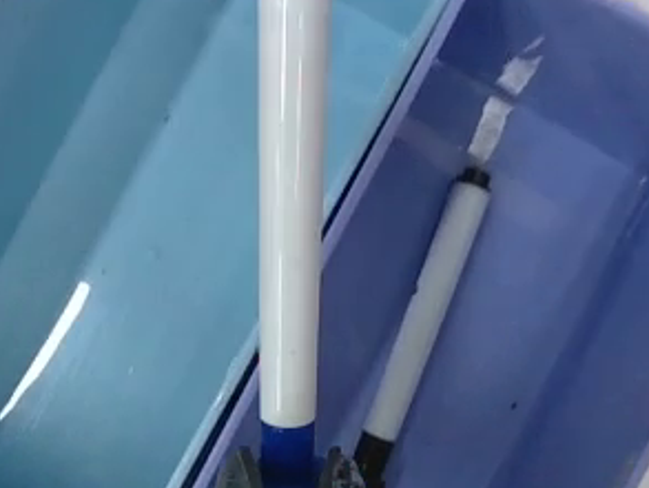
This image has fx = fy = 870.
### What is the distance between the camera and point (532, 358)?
Somewhere near 22.9 cm.

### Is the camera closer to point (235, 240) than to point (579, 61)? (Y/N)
N

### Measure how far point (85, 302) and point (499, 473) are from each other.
~11.9 cm

